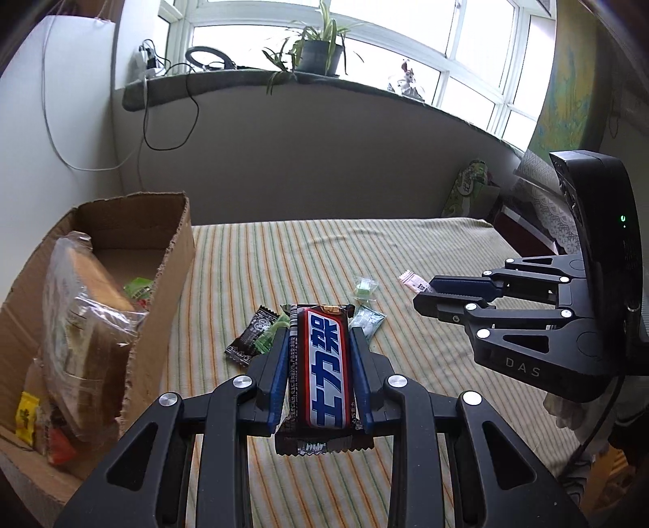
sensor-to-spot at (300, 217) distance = 0.750 m
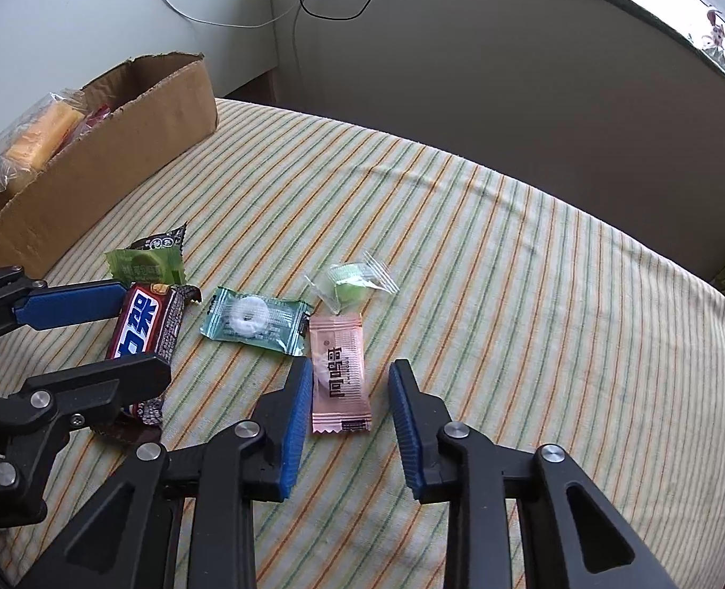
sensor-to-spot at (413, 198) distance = 0.179 m
